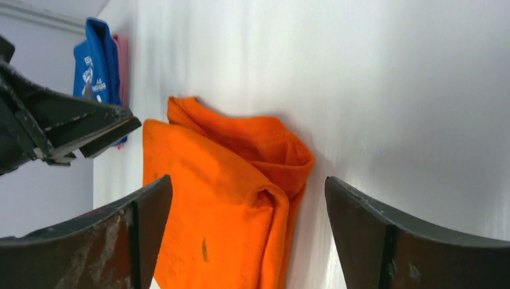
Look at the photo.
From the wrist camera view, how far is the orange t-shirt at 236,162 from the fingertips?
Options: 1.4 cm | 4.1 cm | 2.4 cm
4.1 cm

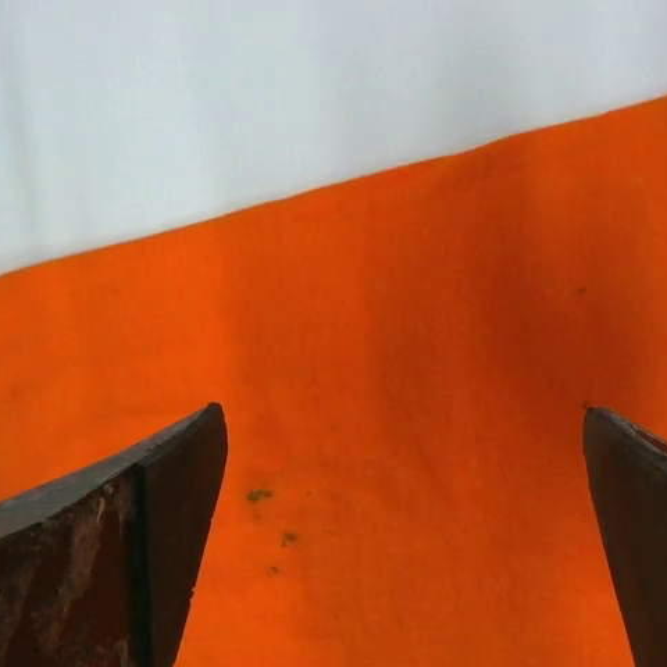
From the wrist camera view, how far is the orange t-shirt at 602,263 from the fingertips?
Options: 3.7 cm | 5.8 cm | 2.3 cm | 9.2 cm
9.2 cm

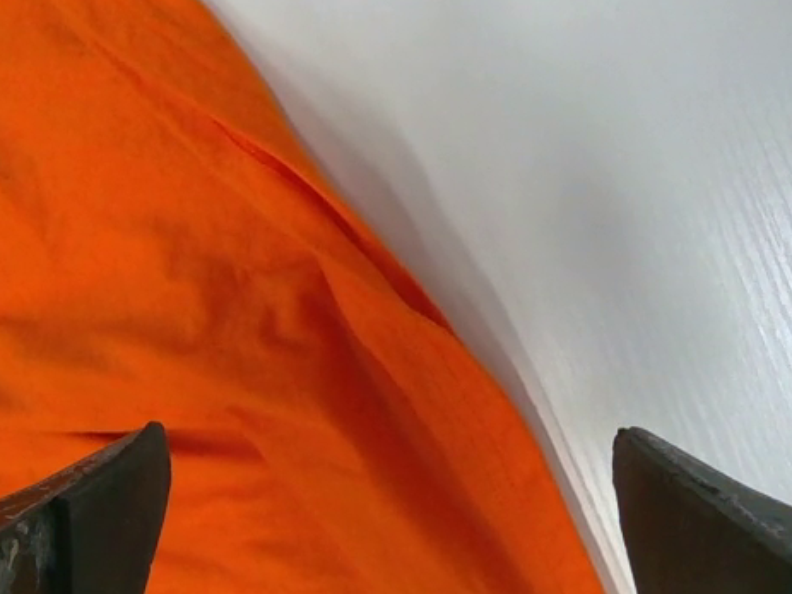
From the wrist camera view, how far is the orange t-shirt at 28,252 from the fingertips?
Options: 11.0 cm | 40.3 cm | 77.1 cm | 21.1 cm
21.1 cm

